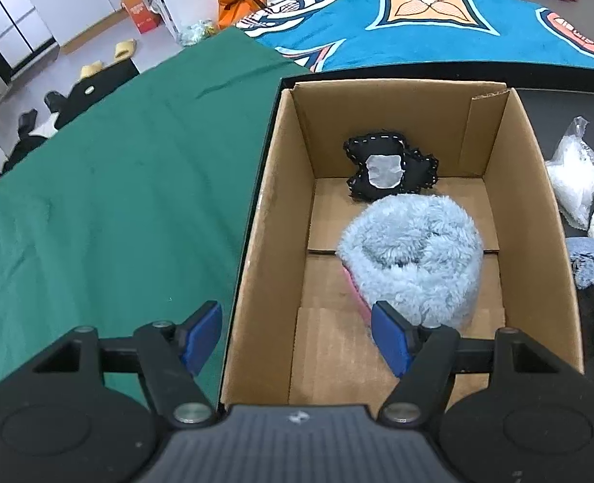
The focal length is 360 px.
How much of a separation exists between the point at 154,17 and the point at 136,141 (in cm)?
171.6

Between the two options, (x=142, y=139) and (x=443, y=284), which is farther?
(x=142, y=139)

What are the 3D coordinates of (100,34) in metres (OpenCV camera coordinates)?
(-1.385, -1.427, 1.923)

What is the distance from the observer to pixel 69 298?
317 millimetres

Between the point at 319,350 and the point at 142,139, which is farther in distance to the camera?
the point at 142,139

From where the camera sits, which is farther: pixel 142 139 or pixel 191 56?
pixel 191 56

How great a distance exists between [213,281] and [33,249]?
28.5cm

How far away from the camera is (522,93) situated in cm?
29.3

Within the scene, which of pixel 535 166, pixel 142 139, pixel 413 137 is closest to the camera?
pixel 535 166

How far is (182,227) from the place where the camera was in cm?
32.3

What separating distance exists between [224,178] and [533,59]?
0.394 meters

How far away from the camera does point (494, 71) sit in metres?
0.288

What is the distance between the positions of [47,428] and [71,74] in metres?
2.389

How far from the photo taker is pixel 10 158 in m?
0.914

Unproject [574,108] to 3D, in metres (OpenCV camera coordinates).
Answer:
(0.288, -0.133, 0.269)

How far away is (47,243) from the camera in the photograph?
36.9 cm

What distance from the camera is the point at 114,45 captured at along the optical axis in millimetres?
1711

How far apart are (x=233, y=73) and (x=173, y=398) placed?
0.451m

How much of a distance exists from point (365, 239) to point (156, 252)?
210mm

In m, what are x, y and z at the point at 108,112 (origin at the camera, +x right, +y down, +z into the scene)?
(-0.291, -0.194, 0.470)

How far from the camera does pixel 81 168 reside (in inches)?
16.62

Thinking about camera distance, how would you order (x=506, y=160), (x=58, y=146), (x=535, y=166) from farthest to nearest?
(x=58, y=146), (x=506, y=160), (x=535, y=166)

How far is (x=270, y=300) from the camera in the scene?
0.183 m
